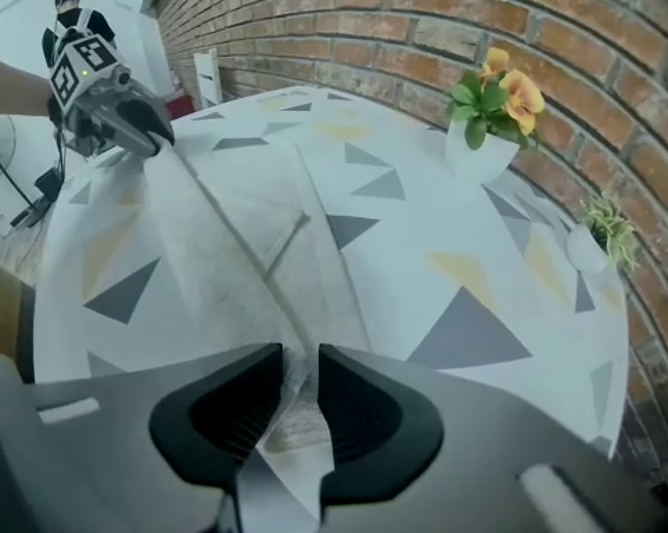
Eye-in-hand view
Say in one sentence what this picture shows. Two grippers are handling a light-coloured cloth on a table with a triangle pattern, next to a brick wall and two potted plants.
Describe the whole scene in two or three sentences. A pale cloth is stretched across a white table patterned with grey and yellow triangles, with a gripper at each end of it. Two small potted plants in white pots, one with orange-yellow flowers, stand on the right side of the table. A brick wall runs along behind the table, and part of a person is visible at the top left.
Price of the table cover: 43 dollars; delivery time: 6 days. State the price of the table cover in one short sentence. The table cover costs 43 dollars.
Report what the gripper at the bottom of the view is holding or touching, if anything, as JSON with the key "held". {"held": "pale cloth"}
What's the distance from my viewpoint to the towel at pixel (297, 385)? 11.4 centimeters
